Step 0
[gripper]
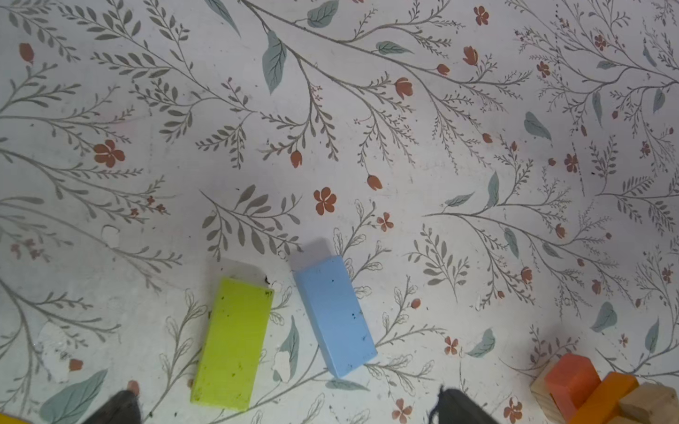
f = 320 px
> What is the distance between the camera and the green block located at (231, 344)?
Approx. 15.7 cm.
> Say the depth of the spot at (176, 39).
Approx. 18.5 cm.
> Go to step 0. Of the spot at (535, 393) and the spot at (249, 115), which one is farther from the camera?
The spot at (535, 393).
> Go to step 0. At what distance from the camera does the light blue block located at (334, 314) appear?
Approx. 18.3 cm.
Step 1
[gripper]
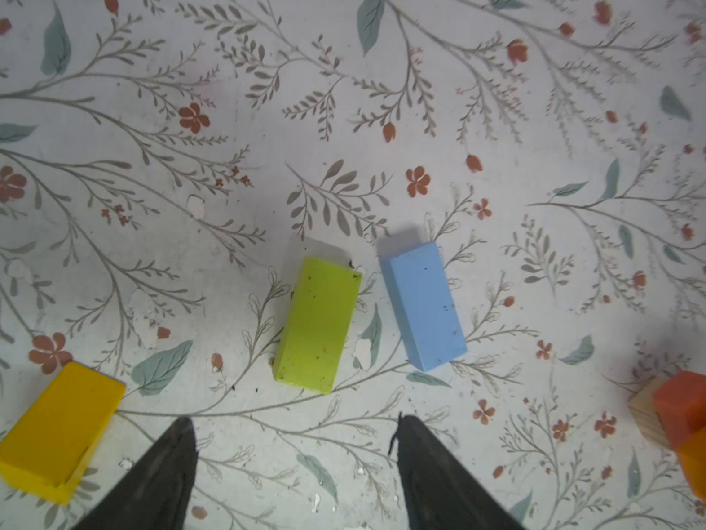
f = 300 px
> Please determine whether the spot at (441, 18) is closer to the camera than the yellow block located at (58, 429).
No.
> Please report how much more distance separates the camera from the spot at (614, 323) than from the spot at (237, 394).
Approx. 8.6 cm.
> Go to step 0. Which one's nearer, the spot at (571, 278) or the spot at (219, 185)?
The spot at (219, 185).
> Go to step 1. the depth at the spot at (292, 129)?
Approx. 16.1 cm.
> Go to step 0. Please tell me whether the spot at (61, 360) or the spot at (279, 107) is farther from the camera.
The spot at (279, 107).
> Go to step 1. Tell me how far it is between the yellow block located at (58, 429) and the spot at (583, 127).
Approx. 33.2 cm.
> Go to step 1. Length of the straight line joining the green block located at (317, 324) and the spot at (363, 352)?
Approx. 3.8 cm.
